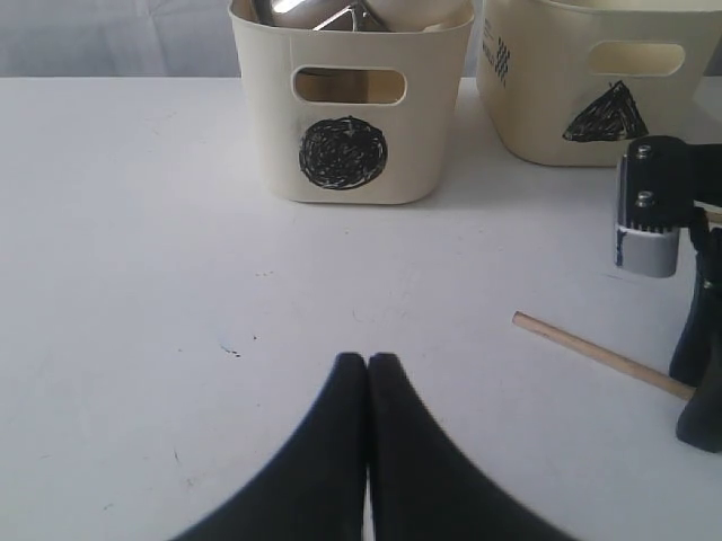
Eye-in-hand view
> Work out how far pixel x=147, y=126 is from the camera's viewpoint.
57.3 centimeters.
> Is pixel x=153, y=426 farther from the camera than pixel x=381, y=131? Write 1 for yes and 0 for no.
0
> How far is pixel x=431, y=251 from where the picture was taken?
41.1 centimeters.
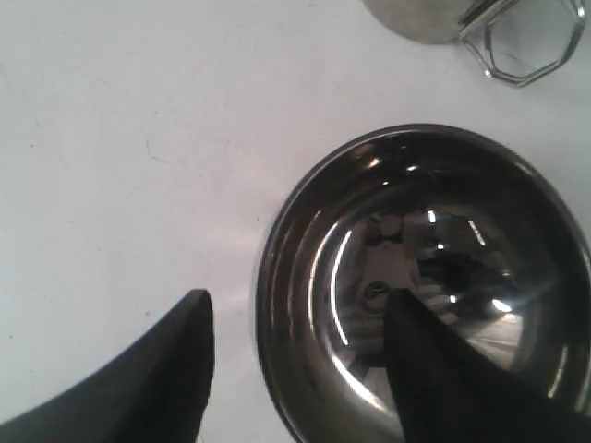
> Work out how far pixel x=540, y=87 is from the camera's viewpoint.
24.7 centimeters.
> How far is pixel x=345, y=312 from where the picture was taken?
19.1 centimeters.
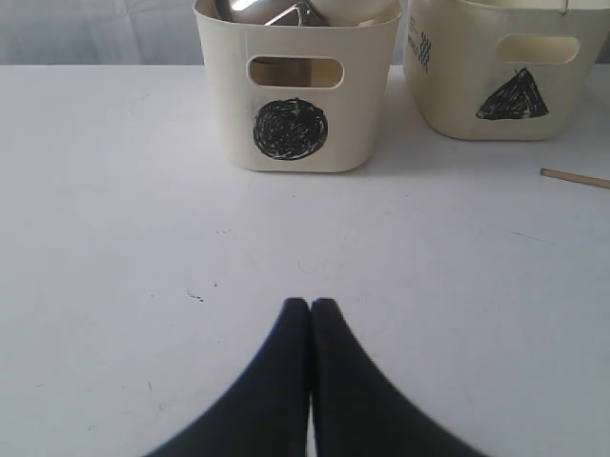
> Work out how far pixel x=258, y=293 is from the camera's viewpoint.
33.0 centimeters.
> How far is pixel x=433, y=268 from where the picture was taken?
35.6 centimeters.
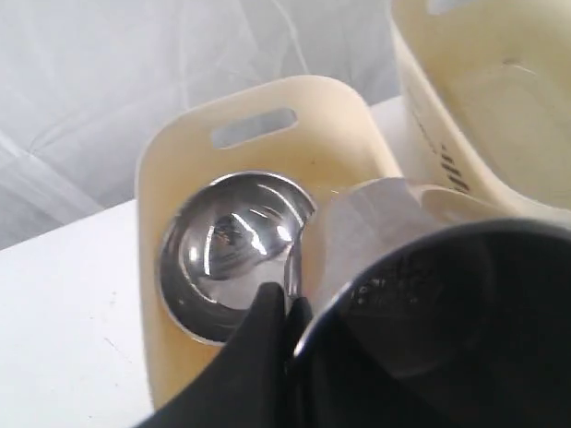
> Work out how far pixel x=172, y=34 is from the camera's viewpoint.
43.8 centimeters.
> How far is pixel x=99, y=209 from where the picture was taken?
61.9 centimeters.
